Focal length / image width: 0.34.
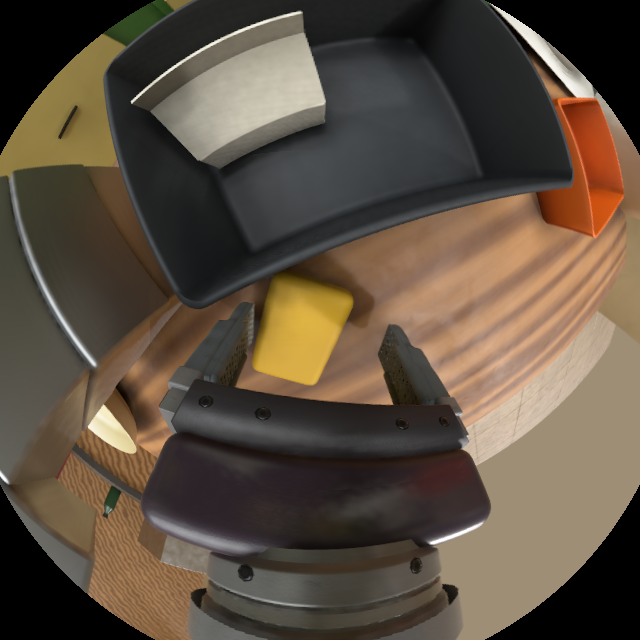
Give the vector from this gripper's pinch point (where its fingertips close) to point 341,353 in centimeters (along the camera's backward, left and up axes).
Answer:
(-3.6, -1.9, -2.2)

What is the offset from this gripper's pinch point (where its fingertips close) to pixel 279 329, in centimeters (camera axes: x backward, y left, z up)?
(0.1, 2.9, 0.1)

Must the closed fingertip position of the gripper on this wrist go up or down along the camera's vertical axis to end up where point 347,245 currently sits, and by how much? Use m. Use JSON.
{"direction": "up", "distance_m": 0.060}

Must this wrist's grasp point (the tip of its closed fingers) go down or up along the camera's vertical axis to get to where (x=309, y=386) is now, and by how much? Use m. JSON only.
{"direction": "down", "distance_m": 0.058}

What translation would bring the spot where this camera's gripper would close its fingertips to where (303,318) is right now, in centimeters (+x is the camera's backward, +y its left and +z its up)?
(0.5, 1.1, 0.9)

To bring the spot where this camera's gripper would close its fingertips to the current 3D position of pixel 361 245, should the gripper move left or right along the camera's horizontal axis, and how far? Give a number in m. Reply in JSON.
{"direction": "right", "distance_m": 0.029}

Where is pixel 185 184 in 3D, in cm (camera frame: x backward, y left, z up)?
(-8.2, 7.0, 7.0)

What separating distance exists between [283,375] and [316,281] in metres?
0.082

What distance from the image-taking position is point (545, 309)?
0.552 feet

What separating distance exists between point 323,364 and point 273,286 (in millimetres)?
73

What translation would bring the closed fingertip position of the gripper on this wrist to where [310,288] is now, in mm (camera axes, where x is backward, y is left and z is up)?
(13, 6, 28)

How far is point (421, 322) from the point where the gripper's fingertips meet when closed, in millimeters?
91

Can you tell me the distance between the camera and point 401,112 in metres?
0.094

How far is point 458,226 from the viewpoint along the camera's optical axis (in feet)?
0.445

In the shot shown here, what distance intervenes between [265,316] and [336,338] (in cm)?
5.4

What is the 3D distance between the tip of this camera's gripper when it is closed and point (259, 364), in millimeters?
58

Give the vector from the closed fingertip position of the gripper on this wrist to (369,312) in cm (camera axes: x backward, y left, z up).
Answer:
(-1.7, -4.0, 1.4)

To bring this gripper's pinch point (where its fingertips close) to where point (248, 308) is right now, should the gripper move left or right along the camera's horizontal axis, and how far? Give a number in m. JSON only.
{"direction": "left", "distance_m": 0.046}

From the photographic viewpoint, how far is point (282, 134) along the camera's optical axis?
0.330 feet

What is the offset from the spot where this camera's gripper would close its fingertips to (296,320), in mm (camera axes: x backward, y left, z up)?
(4, 16, 7)
